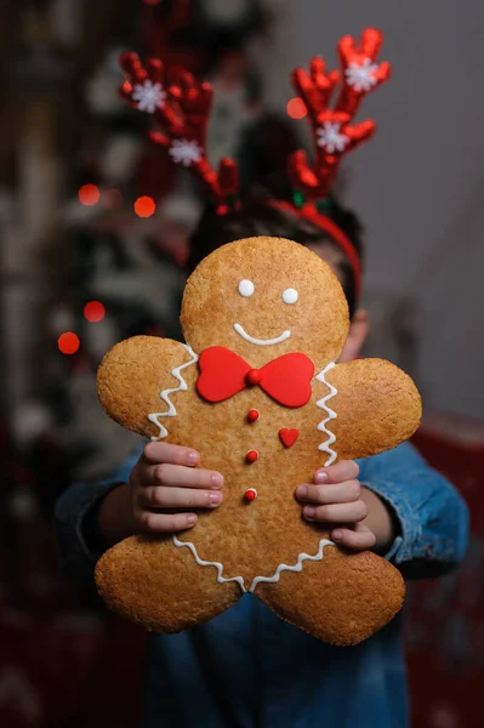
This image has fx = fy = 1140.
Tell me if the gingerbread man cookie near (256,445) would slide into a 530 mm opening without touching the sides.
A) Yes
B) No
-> A
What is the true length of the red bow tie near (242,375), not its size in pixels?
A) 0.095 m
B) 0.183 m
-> A
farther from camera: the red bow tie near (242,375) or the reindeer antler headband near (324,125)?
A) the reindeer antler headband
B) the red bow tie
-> A
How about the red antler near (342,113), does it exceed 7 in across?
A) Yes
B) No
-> B
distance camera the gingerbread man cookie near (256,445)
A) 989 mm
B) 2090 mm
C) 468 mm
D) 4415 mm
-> A
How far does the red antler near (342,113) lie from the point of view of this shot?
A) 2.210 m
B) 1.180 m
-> B
